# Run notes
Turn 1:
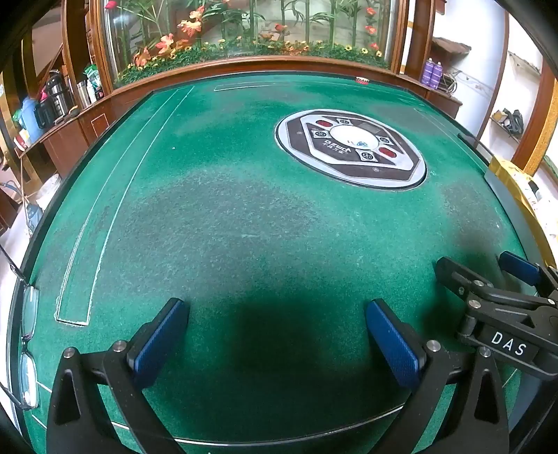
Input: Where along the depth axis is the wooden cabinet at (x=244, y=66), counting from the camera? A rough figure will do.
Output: Around 87 centimeters.
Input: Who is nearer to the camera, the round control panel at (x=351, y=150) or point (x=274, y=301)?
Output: Going with point (x=274, y=301).
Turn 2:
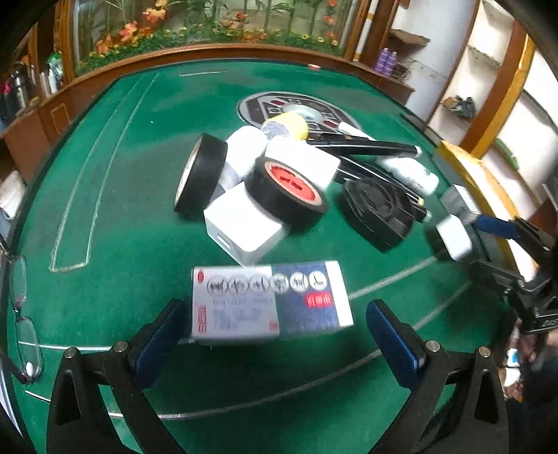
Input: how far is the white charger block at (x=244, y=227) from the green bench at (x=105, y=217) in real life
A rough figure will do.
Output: They're about 13 centimeters apart.
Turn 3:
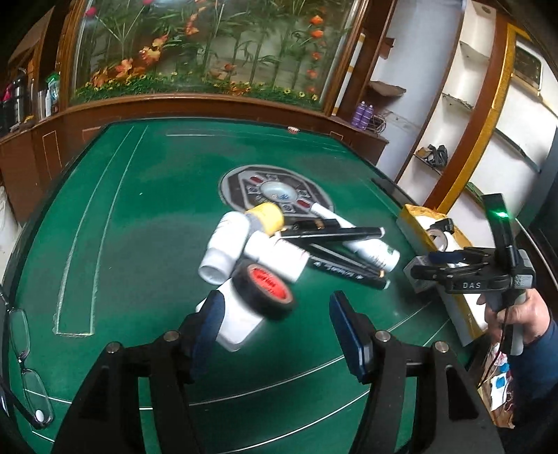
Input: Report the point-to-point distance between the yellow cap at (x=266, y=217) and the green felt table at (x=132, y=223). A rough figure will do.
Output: My estimate is 16 centimeters.
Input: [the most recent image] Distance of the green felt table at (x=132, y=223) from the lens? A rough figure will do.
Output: Depth: 22 centimeters.
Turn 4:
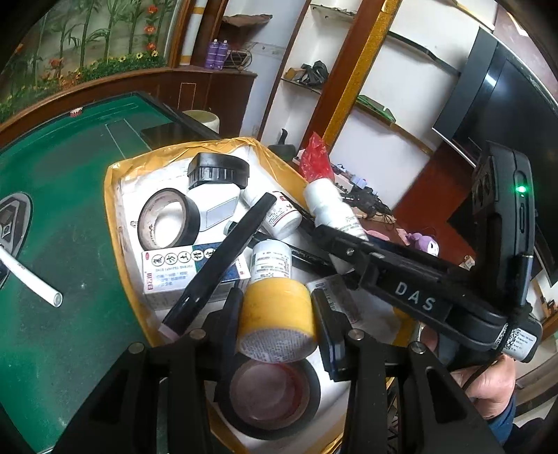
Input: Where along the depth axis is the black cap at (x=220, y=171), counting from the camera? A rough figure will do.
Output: The depth is 19 centimeters.
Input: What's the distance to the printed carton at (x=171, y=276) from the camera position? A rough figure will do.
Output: Approximately 13 centimeters.
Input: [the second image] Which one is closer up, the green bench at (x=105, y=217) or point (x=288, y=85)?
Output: The green bench at (x=105, y=217) is closer to the camera.
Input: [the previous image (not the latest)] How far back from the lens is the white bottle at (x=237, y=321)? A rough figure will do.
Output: That's 15 centimeters.
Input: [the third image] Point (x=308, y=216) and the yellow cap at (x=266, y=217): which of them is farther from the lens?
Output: Point (x=308, y=216) is the farther one.
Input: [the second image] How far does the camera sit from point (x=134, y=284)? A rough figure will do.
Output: Looks like 12 centimeters.
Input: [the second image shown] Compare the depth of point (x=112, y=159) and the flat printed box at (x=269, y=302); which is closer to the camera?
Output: The flat printed box at (x=269, y=302) is closer.
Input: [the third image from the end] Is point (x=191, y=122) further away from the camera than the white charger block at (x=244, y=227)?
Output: Yes.
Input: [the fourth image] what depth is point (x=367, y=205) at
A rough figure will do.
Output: Point (x=367, y=205) sits about 103 centimeters away.
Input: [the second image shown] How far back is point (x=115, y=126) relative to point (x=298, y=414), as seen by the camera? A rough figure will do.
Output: My estimate is 12 centimeters.
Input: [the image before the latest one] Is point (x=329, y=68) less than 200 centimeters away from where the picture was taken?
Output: Yes.
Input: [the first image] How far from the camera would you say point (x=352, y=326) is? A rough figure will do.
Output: About 11 centimeters from the camera.
